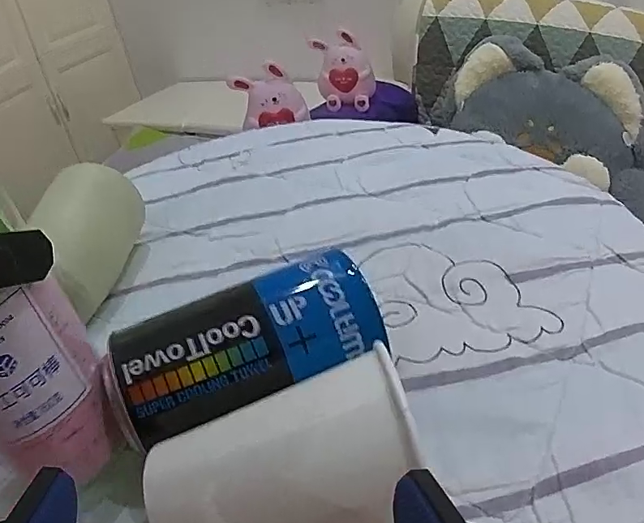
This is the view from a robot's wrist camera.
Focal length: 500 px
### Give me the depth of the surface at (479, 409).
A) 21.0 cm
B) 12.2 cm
A) 21.0 cm

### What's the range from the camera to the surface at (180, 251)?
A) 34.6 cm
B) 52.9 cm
A) 34.6 cm

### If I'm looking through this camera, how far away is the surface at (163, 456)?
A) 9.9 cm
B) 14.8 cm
B) 14.8 cm

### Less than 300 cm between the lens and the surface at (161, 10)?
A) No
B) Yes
B) Yes

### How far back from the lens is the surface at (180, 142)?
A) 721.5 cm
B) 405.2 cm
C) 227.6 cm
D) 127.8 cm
D) 127.8 cm

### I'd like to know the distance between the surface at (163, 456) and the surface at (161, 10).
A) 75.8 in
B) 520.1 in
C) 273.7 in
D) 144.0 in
A) 75.8 in

